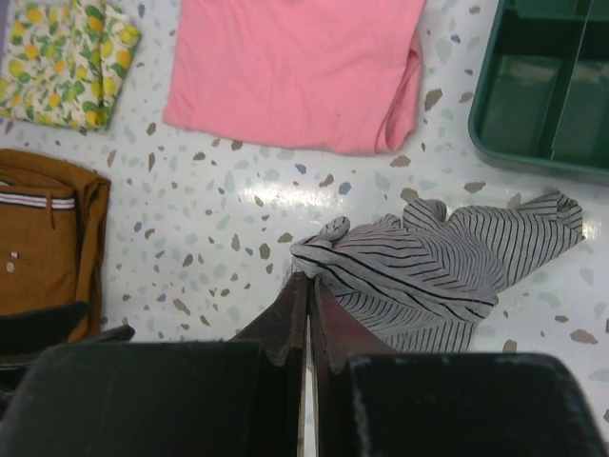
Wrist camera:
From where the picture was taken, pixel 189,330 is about 48 centimeters away.
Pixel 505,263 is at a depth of 32 centimeters.
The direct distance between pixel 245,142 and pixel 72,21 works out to 32 centimeters.
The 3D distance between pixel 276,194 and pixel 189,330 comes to 21 centimeters.
